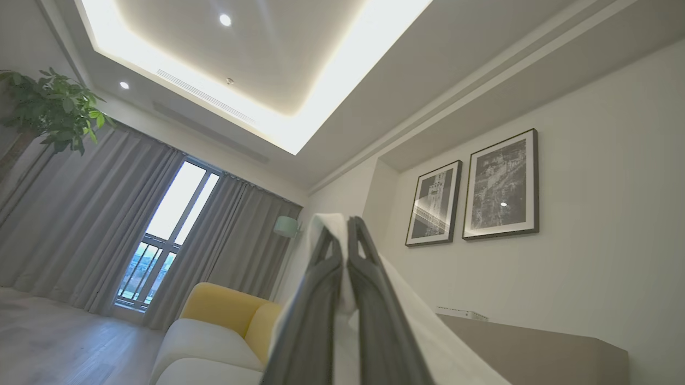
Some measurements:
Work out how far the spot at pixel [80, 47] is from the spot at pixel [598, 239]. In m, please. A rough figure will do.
4.30
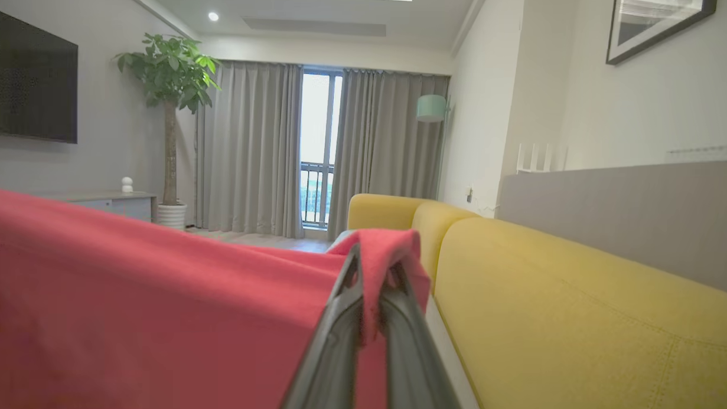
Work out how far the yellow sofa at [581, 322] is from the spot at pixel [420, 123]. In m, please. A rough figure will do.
3.25
